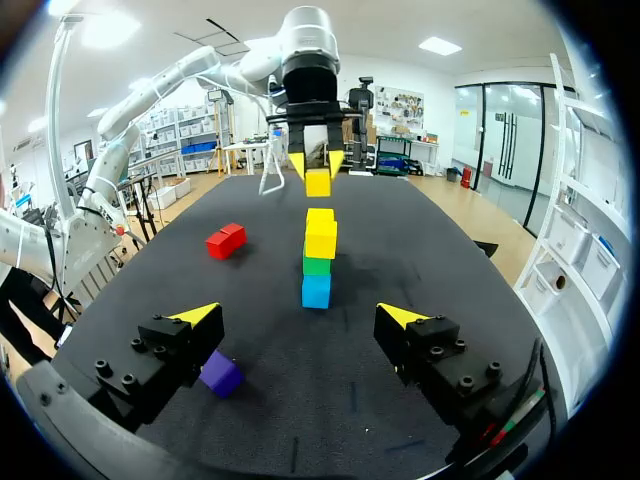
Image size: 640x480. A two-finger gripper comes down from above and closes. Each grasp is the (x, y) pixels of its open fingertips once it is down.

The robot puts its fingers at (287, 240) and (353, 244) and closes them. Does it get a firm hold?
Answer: Yes

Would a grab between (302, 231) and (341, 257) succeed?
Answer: No

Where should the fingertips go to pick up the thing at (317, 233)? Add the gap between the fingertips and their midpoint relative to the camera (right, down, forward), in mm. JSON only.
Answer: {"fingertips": [[297, 242], [342, 242]], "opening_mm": 51, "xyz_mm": [16, 12, 239]}

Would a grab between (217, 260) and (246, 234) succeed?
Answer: Yes

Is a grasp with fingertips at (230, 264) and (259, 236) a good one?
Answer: No

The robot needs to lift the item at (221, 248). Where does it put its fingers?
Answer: [[206, 249], [227, 257]]

